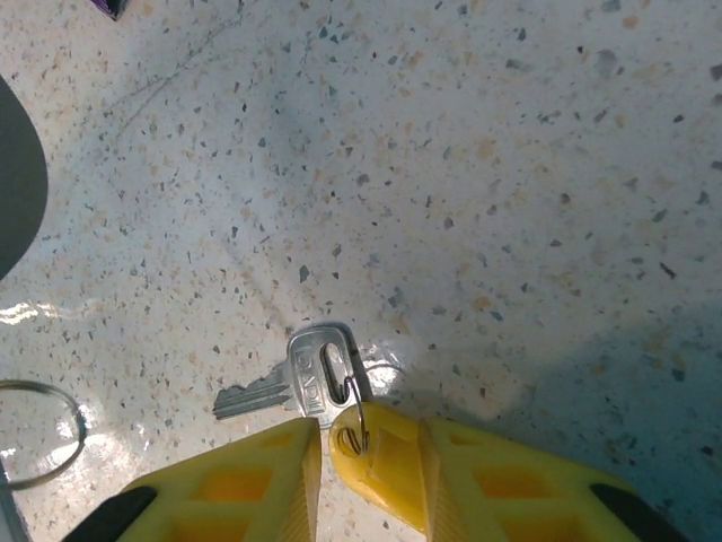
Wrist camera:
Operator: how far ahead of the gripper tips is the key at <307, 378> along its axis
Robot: 0.023 metres
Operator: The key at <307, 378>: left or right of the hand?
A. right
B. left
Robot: B. left
